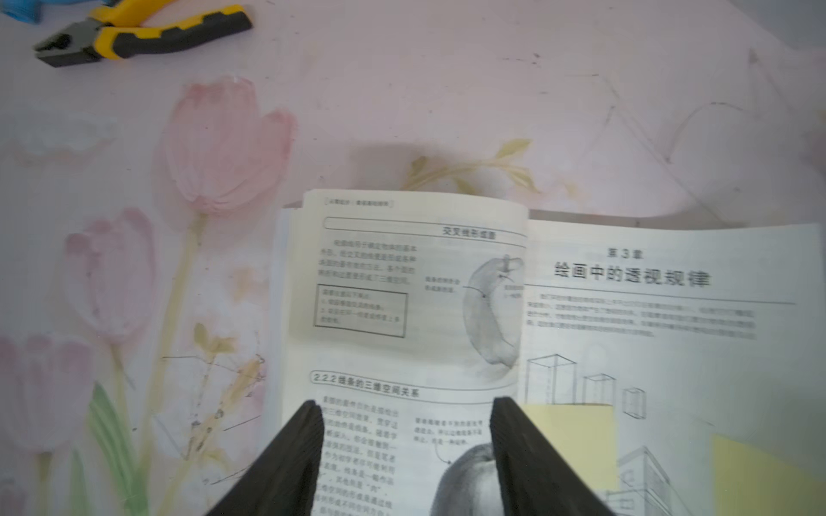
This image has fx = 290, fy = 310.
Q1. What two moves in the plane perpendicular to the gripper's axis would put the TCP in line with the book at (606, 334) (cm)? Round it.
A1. right by 13 centimetres and down by 4 centimetres

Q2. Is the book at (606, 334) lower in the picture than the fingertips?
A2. no

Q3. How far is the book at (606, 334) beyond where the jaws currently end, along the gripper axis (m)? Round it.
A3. 0.08 metres

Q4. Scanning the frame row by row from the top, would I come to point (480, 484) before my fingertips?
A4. no

